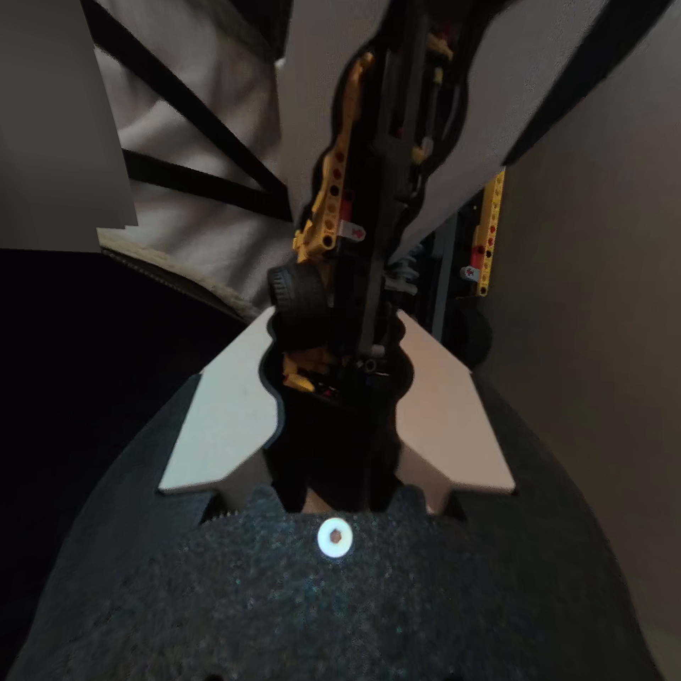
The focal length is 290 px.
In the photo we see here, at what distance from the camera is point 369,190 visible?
13.5 centimetres

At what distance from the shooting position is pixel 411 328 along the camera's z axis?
0.376 feet

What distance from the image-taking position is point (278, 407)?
80mm

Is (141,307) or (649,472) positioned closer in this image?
(649,472)

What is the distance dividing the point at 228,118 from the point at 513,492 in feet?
0.98

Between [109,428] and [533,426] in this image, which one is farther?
[109,428]

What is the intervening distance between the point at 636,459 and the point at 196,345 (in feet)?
0.95

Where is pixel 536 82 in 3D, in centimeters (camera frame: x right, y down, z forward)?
(5.6, -7.4, 8.2)

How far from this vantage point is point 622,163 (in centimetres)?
14.1

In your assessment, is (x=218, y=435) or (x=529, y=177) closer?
(x=218, y=435)

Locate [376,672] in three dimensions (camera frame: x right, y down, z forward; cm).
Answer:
(0.5, 4.3, 3.7)

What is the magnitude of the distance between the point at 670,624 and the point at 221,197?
328mm

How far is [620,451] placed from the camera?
130 mm

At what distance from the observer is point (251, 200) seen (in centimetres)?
22.7

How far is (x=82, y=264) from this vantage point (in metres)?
0.19

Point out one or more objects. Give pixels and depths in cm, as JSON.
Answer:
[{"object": "black wheel", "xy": [294, 287], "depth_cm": 12.5}]

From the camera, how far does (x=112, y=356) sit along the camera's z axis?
8.31 inches

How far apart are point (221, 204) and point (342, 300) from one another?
14.5cm
